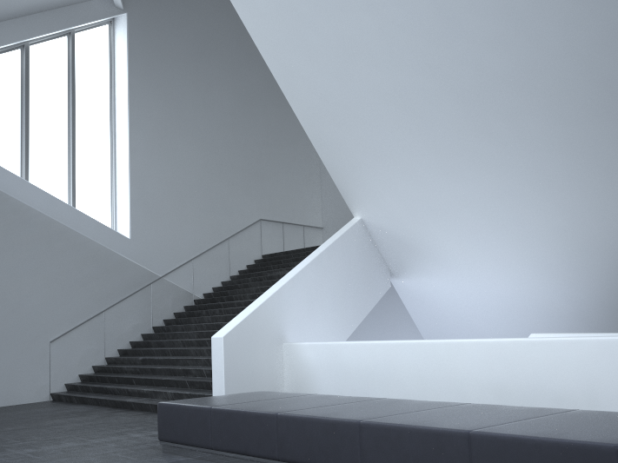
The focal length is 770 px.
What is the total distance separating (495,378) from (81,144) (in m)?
12.9

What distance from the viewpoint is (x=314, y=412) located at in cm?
715

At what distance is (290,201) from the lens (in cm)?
2502

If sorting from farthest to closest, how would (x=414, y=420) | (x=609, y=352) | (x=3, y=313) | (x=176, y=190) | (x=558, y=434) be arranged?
1. (x=176, y=190)
2. (x=3, y=313)
3. (x=609, y=352)
4. (x=414, y=420)
5. (x=558, y=434)

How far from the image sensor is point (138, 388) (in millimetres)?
14660

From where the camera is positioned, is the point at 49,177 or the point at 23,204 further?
the point at 49,177

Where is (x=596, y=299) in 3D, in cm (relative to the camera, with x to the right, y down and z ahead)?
(517, 122, 1368)

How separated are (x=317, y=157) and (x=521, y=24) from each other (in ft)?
56.3

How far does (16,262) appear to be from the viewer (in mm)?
16641

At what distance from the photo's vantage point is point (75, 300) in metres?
17.8

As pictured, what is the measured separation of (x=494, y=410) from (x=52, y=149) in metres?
14.5

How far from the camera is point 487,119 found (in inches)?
454

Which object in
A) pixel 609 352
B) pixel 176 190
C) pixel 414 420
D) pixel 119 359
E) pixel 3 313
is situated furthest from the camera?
pixel 176 190

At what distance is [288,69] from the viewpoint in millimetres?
14019

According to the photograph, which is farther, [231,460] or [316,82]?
[316,82]

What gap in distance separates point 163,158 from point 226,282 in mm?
3872

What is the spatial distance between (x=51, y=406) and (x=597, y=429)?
495 inches

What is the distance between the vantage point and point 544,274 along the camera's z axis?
1415cm

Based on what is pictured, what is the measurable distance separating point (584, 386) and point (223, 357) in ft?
17.6

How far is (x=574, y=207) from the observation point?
39.1ft

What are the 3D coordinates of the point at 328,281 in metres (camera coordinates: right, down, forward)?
(0.38, 1.00, 15.34)

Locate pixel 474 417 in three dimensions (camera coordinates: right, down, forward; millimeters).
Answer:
(1340, 1509, 6207)

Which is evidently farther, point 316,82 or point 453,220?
point 453,220
